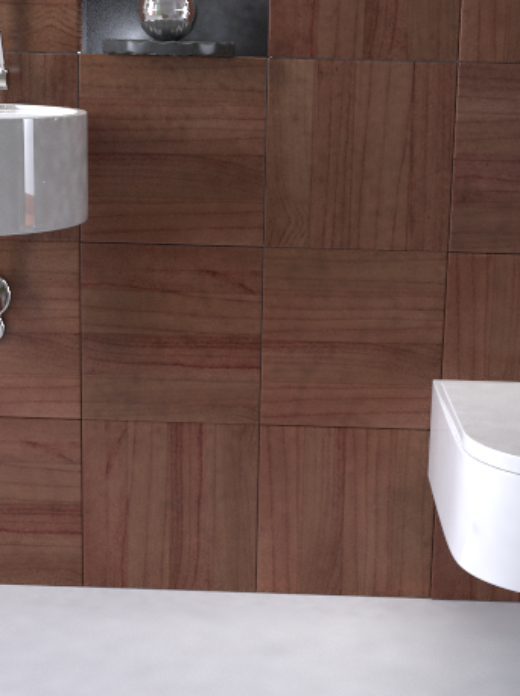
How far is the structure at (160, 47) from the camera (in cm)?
224.8
